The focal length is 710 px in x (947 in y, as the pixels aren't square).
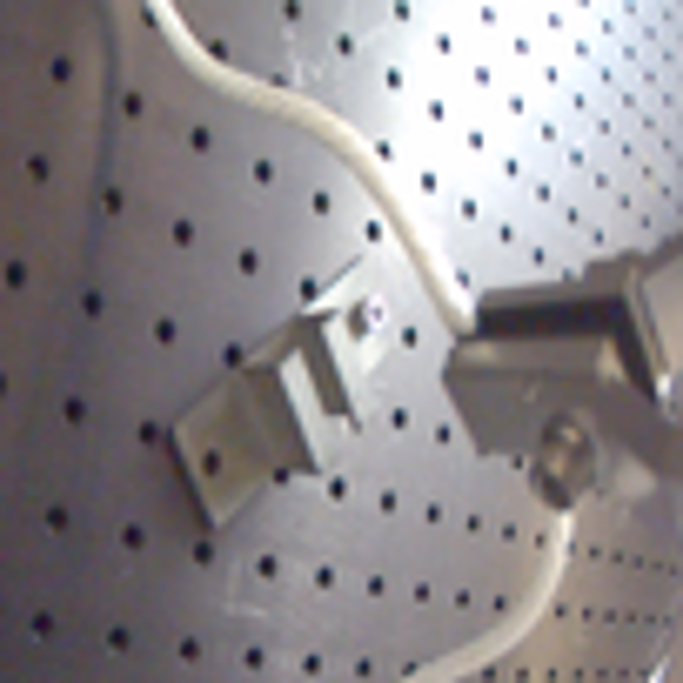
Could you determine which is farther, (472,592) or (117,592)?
(472,592)

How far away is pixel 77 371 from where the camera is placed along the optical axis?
0.19 meters

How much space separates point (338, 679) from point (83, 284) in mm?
139

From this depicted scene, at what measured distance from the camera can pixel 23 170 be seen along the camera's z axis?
0.18 meters

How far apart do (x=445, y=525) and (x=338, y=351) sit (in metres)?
0.09

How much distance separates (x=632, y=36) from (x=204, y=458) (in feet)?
1.05

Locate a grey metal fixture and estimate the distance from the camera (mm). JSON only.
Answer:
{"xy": [277, 405], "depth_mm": 212}

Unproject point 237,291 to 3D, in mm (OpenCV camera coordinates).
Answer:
(-34, -12, 227)

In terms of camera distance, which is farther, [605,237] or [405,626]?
[605,237]

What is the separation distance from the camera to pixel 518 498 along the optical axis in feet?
1.01

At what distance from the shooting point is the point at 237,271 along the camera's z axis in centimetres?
22.7

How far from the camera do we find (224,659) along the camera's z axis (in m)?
0.22

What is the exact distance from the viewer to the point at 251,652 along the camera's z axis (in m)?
0.23

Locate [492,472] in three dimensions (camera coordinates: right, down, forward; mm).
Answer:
(65, 42, 297)

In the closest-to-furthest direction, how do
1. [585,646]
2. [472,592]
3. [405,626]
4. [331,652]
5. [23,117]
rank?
[23,117] < [331,652] < [405,626] < [472,592] < [585,646]

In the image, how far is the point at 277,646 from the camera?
232mm

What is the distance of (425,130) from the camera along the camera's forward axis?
0.912 ft

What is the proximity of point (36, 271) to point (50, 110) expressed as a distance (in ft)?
0.12
